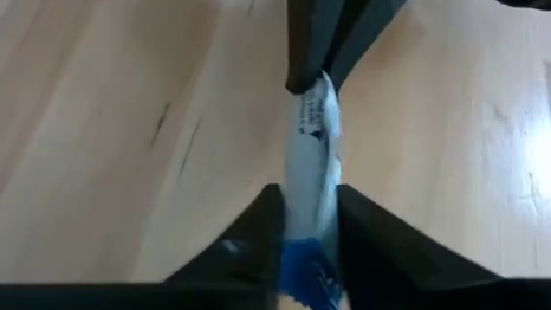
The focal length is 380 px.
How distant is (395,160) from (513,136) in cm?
7.2

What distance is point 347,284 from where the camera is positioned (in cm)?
9.5

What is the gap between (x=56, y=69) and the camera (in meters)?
0.132

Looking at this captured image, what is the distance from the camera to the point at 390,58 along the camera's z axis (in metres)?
0.180

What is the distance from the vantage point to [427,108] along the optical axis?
17.7 cm

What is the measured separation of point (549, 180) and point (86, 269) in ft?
0.668

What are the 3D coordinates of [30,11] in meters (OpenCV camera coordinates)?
(-0.088, -0.051, 0.136)

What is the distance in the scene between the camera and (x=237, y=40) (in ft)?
0.516

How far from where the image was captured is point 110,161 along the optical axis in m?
0.129

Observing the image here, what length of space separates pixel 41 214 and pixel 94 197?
15mm

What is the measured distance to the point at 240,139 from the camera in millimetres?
145

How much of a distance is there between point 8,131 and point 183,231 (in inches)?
2.51

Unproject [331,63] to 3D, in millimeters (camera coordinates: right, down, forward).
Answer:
(18, -30, 123)

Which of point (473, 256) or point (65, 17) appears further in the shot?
point (473, 256)

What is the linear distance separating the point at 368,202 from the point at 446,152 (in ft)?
0.318

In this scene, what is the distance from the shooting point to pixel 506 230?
16.9 centimetres

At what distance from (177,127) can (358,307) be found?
86 millimetres

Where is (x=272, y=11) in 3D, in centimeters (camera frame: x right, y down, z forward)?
(-0.1, -6.3, 16.7)

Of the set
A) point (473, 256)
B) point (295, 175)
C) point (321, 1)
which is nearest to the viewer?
point (295, 175)

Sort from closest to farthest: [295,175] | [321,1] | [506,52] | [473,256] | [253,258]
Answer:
1. [253,258]
2. [295,175]
3. [321,1]
4. [473,256]
5. [506,52]

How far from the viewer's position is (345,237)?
9.5 cm

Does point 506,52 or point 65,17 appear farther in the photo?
point 506,52

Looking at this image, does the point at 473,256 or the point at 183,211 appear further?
the point at 473,256
